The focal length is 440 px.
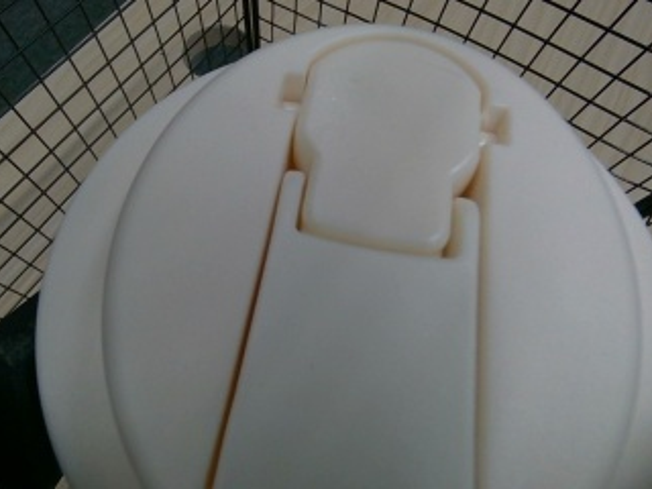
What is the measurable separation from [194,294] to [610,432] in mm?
53

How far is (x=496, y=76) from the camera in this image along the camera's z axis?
0.257 feet

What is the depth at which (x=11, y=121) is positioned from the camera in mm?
271

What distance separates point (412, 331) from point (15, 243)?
0.267m

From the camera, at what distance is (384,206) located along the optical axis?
0.209 ft

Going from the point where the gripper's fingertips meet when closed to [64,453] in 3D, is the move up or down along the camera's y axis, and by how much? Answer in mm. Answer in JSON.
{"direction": "down", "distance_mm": 20}

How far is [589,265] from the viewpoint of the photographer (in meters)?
0.064

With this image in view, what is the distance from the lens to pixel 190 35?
1.033ft

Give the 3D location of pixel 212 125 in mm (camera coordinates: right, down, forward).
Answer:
(-18, -19, 70)

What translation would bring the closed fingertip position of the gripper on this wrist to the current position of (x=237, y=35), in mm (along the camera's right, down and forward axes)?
(-65, -160, 204)

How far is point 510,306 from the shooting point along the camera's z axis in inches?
2.34

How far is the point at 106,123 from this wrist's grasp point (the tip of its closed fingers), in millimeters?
230

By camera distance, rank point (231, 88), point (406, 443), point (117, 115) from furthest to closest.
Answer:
point (117, 115), point (231, 88), point (406, 443)

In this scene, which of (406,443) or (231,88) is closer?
(406,443)

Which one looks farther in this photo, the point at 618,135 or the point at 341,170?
the point at 618,135

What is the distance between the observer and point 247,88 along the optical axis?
7.4cm

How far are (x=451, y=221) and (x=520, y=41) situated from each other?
326 millimetres

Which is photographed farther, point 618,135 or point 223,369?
point 618,135

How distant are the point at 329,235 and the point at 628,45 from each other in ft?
1.228

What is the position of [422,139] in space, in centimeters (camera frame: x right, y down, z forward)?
(1.5, -1.6, 6.9)

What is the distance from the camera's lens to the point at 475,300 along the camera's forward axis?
59mm

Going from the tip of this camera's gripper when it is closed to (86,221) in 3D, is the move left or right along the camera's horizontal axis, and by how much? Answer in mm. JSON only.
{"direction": "left", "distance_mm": 39}

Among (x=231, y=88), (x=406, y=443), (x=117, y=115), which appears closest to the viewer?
(x=406, y=443)

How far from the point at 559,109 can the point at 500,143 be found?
0.920 ft

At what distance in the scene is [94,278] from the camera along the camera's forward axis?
64 millimetres

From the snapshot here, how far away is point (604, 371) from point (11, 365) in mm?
79

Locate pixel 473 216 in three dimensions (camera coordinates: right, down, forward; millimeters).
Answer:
(21, -4, 65)
